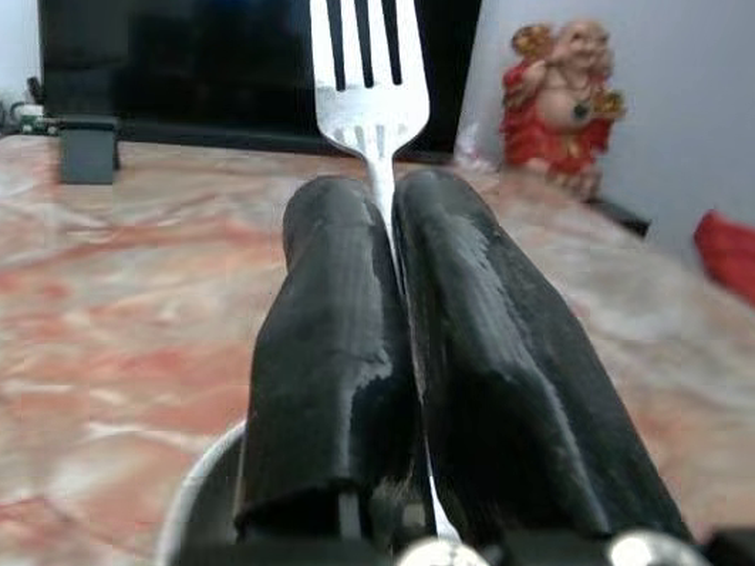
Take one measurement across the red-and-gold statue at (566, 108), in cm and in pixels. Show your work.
True size ≈ 30.3 cm
Edges: (505, 107), (625, 110)
Size in pixels = √((625 − 505)² + (110 − 107)²) = 120 px
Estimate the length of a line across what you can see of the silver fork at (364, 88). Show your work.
True size ≈ 2.3 cm
Edges: (315, 93), (426, 82)
Size in pixels = √((426 − 315)² + (93 − 82)²) = 112 px
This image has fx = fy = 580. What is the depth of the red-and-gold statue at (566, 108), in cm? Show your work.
Depth = focal length × true size / size in pixels = 580 × 30.3 / 120 = 146.4 cm
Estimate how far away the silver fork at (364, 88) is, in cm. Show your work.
Depth = focal length × true size / size in pixels = 580 × 2.3 / 112 = 11.9 cm
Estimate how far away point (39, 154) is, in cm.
82.6
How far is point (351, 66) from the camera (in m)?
0.121
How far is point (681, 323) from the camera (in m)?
0.501
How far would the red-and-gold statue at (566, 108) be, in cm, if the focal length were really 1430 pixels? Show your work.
Depth = focal length × true size / size in pixels = 1430 × 30.3 / 120 = 361.1 cm
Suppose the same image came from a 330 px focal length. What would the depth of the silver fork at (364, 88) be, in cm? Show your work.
Depth = focal length × true size / size in pixels = 330 × 2.3 / 112 = 6.8 cm
